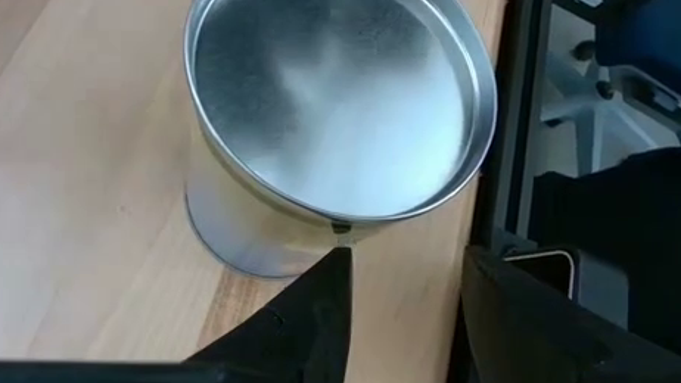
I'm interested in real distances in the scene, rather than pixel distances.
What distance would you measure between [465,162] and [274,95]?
0.042 meters

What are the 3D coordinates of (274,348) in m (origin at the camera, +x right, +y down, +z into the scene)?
(-0.008, 0.020, 0.062)

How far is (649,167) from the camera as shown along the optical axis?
0.503m

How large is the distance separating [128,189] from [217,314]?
0.054 m

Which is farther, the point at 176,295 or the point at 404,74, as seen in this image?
the point at 176,295

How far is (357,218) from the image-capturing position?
0.290ft

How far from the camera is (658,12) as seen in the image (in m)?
0.752

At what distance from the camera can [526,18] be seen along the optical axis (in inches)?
10.11

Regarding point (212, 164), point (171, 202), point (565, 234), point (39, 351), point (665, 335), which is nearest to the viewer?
point (212, 164)

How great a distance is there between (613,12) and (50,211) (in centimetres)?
57.7

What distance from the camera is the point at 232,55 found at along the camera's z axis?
9.3 centimetres

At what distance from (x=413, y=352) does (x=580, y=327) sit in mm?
129

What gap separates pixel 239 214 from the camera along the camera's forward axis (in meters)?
0.110

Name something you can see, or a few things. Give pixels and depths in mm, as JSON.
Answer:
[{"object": "black frame rail", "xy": [512, 87], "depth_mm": 239}]

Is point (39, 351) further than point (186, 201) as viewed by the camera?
No

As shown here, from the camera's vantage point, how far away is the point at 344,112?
0.317ft

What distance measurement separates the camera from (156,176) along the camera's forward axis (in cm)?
17.4

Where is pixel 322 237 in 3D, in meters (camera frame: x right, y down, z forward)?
(-0.004, 0.010, 0.105)
